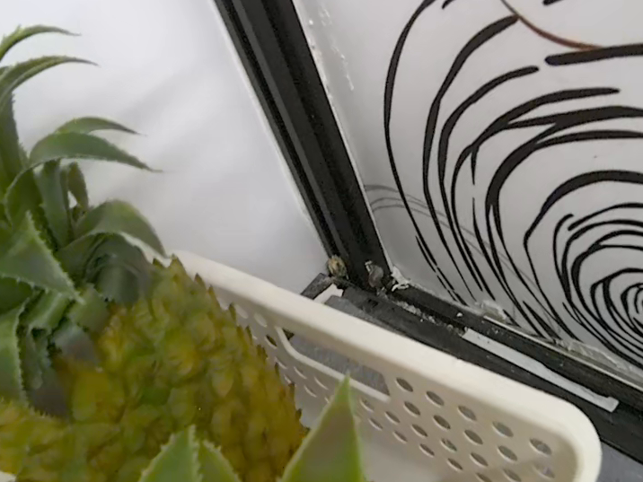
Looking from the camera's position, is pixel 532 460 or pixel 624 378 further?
pixel 624 378

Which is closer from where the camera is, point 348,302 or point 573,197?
point 573,197

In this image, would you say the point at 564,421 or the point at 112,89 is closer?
the point at 564,421

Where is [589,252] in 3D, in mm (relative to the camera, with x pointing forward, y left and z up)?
(289, -134, -5)

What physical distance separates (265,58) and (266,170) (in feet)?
0.247

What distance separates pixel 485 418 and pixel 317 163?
0.664 ft

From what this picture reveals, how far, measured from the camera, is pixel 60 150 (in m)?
0.197

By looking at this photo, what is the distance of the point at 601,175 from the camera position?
25.3 cm

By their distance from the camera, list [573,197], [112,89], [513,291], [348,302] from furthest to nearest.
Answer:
[348,302] → [513,291] → [112,89] → [573,197]

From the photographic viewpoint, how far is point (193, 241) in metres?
0.370

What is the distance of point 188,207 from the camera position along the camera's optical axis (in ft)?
1.184

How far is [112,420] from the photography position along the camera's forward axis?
0.211 metres

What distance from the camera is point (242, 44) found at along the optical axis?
341mm

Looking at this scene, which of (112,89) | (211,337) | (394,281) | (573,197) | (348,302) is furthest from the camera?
(394,281)

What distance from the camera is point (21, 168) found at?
201 millimetres

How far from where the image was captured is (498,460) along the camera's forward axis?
9.07 inches

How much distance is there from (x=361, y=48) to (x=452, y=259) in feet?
0.463

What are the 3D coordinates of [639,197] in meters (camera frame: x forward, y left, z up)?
(0.245, -0.136, 0.017)

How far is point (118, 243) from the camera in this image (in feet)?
0.711

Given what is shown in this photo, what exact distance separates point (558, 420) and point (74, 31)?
10.44 inches

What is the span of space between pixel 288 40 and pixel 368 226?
0.443 ft

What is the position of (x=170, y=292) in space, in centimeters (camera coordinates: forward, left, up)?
(23.6, 5.7, -1.8)

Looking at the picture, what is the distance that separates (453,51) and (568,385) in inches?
7.91
